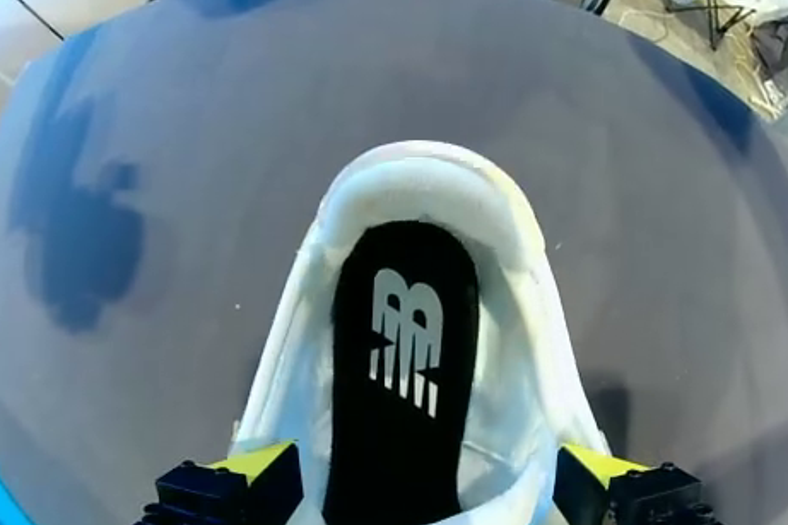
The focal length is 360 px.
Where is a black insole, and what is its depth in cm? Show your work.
Pixel: (399, 407)
Opposite edges: (334, 378), (472, 384)
Size in pixels = √((472 - 334)² + (384 - 378)²) = 138 px
Real size ≈ 5.7 cm
Distance from the camera = focal length · real size / size in pixels = 360 · 5.7 / 138 = 14.9 cm
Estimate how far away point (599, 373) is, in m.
0.190
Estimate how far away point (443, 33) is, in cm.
20.0
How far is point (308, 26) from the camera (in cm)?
19.8
